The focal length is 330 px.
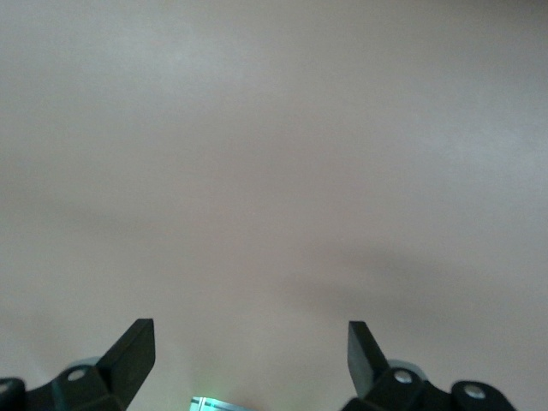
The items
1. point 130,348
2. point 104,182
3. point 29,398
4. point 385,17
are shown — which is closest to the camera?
point 29,398

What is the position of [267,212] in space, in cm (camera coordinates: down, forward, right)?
(1.0, 56.7, -1.5)

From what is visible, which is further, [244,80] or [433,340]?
[433,340]

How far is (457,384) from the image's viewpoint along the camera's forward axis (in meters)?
0.102

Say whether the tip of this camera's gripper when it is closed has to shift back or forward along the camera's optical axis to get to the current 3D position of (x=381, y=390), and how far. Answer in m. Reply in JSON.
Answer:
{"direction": "back", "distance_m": 0.063}

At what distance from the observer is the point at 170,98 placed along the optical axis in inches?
21.08

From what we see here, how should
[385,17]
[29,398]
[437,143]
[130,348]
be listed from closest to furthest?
[29,398] < [130,348] < [385,17] < [437,143]

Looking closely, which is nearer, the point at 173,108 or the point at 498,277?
the point at 173,108

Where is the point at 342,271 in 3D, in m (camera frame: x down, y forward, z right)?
(0.114, 0.583, 0.117)

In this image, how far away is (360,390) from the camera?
130mm

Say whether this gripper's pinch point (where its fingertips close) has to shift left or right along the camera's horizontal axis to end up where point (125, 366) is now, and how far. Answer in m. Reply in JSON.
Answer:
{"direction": "left", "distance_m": 0.045}

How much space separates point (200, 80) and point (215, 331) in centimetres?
44.5

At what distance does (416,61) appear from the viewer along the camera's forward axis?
50.9cm

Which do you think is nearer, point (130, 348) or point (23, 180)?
point (130, 348)

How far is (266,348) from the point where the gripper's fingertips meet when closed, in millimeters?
500

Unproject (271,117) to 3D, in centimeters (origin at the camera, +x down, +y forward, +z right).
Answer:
(-14.4, 53.5, -0.7)

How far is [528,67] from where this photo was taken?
0.505 metres

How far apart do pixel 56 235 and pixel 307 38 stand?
0.549 metres

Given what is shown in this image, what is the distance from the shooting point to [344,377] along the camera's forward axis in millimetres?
625

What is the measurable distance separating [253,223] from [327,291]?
180mm

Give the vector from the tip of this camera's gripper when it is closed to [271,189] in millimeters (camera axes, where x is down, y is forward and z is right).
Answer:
(-89, 395, 2)

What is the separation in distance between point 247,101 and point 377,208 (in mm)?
277

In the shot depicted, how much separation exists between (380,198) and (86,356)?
0.632 metres

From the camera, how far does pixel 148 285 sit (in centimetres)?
60.4

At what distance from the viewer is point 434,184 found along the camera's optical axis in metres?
0.546

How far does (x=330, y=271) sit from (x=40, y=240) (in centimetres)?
52.5

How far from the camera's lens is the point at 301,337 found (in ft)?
2.009
